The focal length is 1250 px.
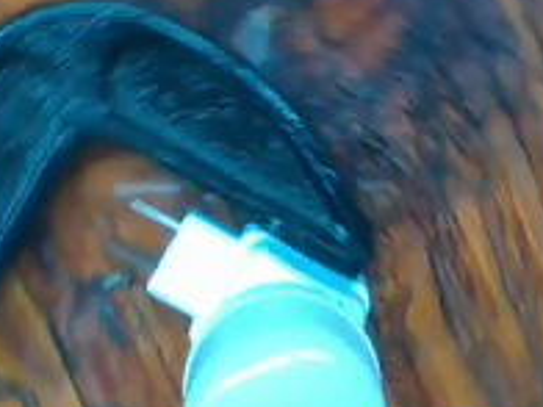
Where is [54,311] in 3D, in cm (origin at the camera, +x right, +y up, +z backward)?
(-6.9, -3.4, -40.8)

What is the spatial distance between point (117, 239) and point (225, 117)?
0.055m

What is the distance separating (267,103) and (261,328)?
90 mm

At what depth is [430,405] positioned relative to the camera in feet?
1.351

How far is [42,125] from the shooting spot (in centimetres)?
38.7

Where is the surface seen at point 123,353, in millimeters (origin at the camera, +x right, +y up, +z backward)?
(-47, -48, -410)

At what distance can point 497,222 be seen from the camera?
1.321 ft

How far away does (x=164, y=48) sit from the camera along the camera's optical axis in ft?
1.254

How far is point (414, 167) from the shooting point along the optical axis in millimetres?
400

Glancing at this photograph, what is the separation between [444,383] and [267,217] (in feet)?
0.278

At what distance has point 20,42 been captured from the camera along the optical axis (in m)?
0.383

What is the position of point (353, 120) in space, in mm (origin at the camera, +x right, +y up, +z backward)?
(26, 27, -398)

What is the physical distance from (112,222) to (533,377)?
0.476 ft

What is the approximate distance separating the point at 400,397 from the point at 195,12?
0.141 metres

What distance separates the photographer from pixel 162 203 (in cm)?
40.1

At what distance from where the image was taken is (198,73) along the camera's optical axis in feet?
1.256

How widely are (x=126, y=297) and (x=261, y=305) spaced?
91mm

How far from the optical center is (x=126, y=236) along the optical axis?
403 mm
